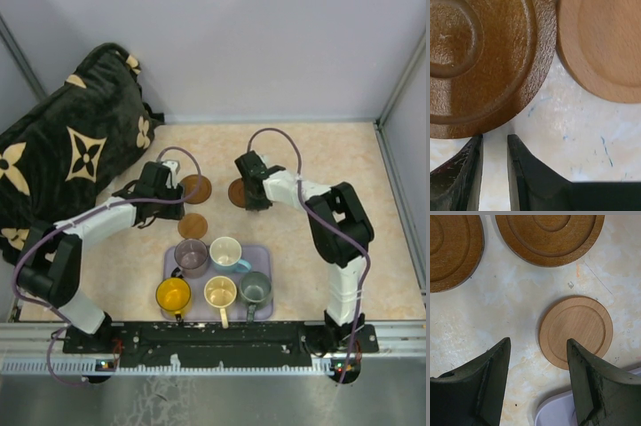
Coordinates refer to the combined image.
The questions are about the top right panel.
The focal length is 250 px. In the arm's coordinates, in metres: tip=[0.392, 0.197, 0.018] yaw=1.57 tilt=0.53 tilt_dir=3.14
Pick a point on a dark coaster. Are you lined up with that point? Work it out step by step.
Dark coaster: pixel (437, 37)
Going straight down, the gripper lands at: (494, 136)
Offset right in the picture ≈ -0.029 m
Offset up in the picture ≈ 0.058 m
Picture right, in the arm's axes = (cos(yaw), sin(yaw)) = (cos(1.57), sin(1.57)) = (0.001, 1.000)
Picture up, in the arm's axes = (-sin(yaw), cos(yaw)) = (-1.000, 0.001)
Move = offset right × picture right + offset up × picture up = -0.029 × (0.001, 1.000) + 0.058 × (-1.000, 0.001) = (-0.058, -0.029) m
Goal = tip + move = (0.392, 0.197) + (-0.058, -0.029) = (0.334, 0.168) m
Distance to move = √((-0.058)² + (-0.029)²) = 0.065 m
Lined up (within 0.02 m)? 0.065 ≥ 0.02, so no
